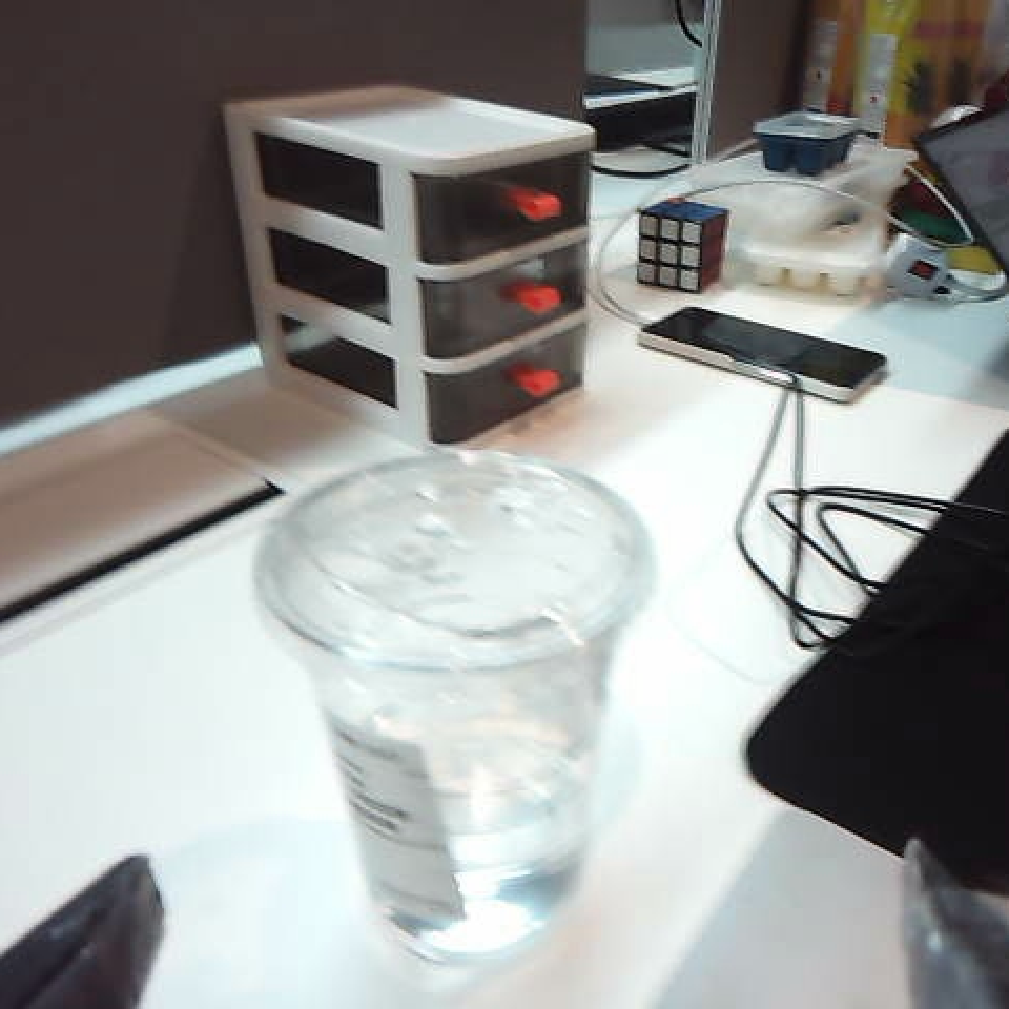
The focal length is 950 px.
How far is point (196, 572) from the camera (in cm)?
41.8
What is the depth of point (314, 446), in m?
0.521
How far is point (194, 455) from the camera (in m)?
0.506
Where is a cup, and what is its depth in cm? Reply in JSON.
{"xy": [452, 696], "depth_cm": 20.4}
